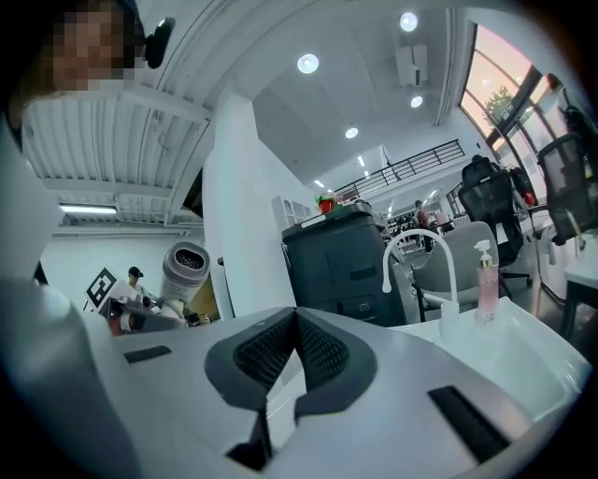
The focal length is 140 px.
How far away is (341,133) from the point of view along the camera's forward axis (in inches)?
175.00

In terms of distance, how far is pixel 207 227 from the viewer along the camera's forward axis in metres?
1.442

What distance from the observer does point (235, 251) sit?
0.644 m

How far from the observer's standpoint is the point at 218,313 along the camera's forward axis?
1377 millimetres

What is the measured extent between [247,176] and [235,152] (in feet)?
0.569

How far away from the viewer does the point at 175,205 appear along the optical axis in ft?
7.537

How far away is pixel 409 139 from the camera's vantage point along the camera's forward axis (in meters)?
4.365

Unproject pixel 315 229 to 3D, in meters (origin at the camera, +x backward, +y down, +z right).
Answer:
(-0.753, -0.036, 0.096)

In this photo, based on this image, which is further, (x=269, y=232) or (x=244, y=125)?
(x=244, y=125)

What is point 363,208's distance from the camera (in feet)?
2.105

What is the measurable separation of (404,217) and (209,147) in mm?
6795

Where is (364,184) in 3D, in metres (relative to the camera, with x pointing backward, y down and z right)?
(-6.080, -2.442, 3.185)

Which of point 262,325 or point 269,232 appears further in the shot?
point 269,232

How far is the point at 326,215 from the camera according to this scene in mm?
655

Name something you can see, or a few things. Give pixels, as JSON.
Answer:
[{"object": "faucet", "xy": [449, 321]}]

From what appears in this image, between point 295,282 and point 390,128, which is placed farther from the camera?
point 390,128

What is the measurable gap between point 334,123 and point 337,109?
493 mm

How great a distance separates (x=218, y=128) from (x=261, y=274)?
47.22 inches
